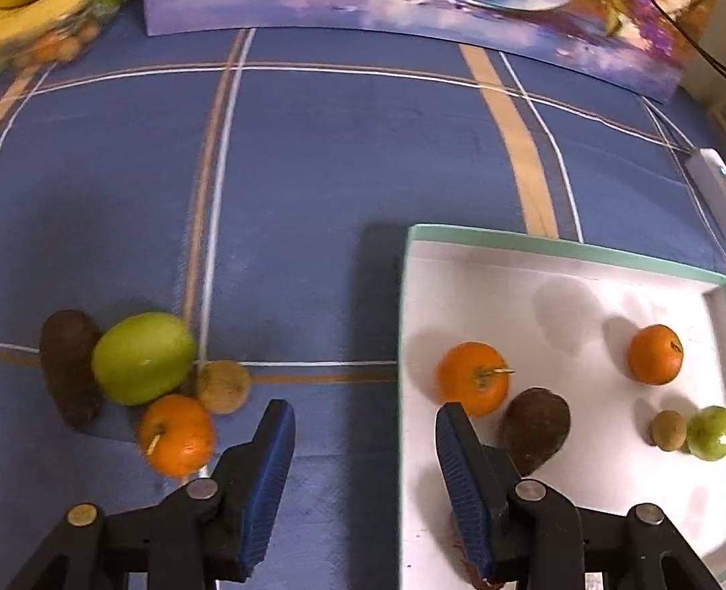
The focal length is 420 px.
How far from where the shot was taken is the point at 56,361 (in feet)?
0.507

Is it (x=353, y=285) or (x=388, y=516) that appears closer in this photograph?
(x=388, y=516)

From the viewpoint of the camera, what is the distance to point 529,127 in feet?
0.950

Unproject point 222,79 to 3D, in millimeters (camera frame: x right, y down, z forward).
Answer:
(-105, -162, 267)

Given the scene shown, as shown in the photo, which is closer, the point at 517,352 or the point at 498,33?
the point at 517,352

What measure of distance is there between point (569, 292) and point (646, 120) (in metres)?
0.291

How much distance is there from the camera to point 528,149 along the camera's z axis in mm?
277

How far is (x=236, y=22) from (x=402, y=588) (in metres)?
0.419

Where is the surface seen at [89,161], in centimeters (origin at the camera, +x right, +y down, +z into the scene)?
(-18.4, -9.1, 22.5)

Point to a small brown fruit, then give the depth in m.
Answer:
(223, 386), 0.173 m

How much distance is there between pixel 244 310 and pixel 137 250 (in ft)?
0.243

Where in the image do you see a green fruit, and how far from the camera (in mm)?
(144, 357), 159 mm

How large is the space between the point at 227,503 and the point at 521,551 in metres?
0.058

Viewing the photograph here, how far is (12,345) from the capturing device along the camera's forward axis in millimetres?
173

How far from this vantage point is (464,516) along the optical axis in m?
0.082

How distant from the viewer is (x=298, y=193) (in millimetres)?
235

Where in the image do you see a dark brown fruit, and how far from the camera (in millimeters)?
(70,367), 156 millimeters

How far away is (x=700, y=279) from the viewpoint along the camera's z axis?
0.804ft

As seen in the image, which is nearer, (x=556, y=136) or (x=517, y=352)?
(x=517, y=352)

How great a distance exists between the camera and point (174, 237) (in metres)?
0.214
